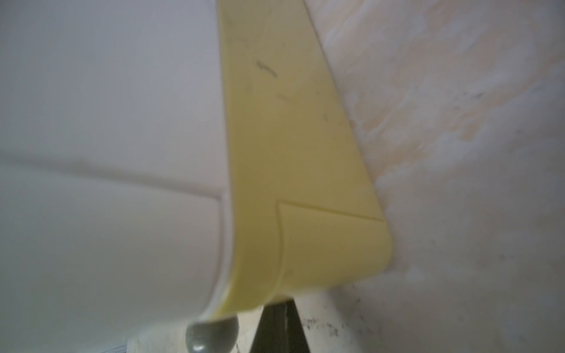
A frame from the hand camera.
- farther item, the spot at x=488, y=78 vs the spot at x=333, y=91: The spot at x=333, y=91.
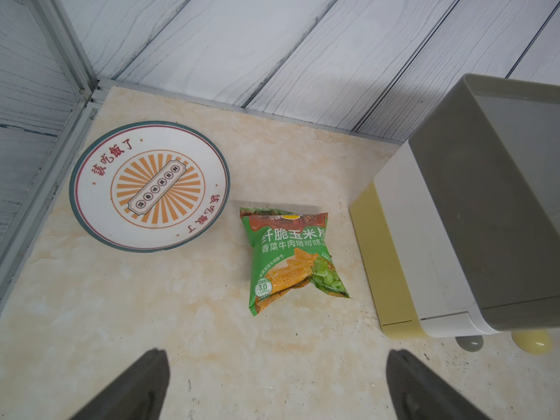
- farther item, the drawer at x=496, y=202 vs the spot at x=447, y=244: The spot at x=447, y=244.
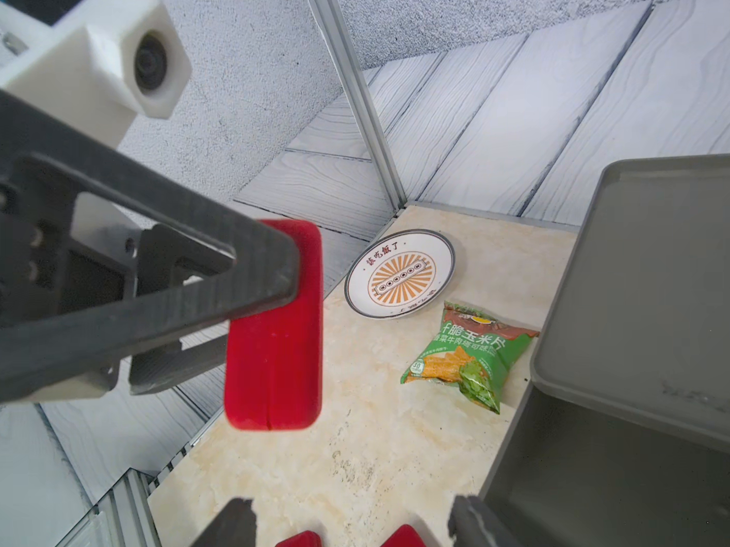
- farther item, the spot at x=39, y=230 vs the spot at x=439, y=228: The spot at x=439, y=228.
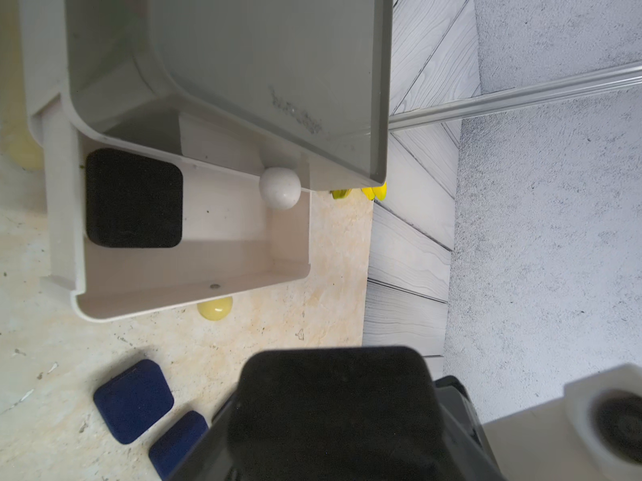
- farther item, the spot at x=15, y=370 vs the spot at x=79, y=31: The spot at x=15, y=370.
